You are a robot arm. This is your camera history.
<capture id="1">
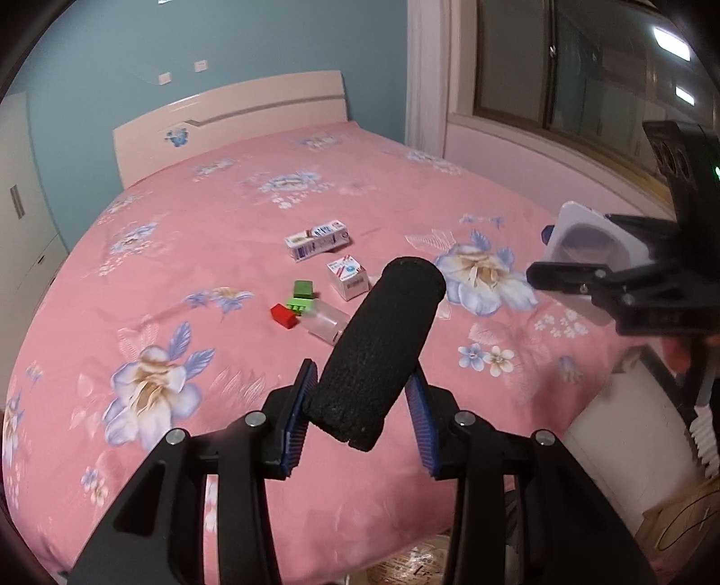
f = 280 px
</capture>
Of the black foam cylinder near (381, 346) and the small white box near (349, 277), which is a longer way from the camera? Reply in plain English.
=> The small white box is more distant.
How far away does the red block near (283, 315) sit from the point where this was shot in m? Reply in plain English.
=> The camera is 0.403 m from the red block near (283, 315).
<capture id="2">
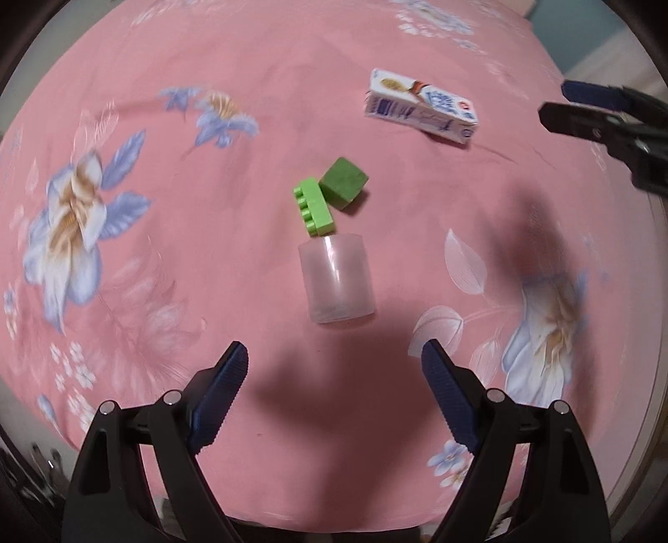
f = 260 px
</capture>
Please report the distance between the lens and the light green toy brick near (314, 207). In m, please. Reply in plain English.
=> Maybe 0.190 m.
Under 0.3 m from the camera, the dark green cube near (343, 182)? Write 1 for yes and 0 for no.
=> 1
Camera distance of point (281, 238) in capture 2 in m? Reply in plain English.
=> Roughly 0.197 m.
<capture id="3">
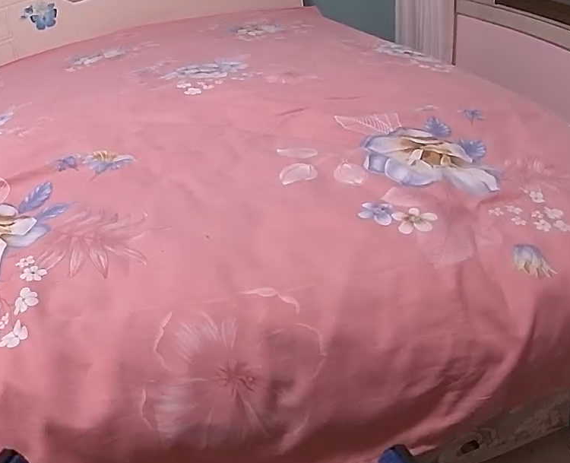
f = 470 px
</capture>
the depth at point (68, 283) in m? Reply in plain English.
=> That's 0.404 m.
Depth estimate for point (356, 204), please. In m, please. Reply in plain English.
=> 0.507 m, roughly.
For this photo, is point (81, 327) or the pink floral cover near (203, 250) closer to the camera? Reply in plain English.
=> Point (81, 327) is nearer.
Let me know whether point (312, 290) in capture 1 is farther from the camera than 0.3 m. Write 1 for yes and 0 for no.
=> 1
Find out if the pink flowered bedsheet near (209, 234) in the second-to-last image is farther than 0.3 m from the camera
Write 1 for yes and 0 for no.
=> 0
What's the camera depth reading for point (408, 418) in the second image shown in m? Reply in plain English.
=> Depth: 0.191 m.
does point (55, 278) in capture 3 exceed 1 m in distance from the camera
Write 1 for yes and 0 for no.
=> 0
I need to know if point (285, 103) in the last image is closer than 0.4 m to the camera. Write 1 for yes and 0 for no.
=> 0
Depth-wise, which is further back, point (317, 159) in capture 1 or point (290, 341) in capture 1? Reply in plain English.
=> That would be point (317, 159) in capture 1.
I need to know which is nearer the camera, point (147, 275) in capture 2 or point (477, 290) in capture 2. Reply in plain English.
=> Looks like point (147, 275) in capture 2.
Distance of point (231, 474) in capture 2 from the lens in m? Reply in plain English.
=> Around 0.157 m.
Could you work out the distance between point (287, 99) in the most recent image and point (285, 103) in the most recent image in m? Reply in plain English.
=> Around 0.022 m.
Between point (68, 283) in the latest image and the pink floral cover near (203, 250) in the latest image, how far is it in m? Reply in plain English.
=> Estimated: 0.134 m.
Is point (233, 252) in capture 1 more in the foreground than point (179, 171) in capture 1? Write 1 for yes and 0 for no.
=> 1
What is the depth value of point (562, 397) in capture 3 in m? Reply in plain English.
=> It's roughly 0.496 m from the lens.
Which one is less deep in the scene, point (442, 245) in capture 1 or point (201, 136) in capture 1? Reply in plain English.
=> Point (442, 245) in capture 1 is in front.
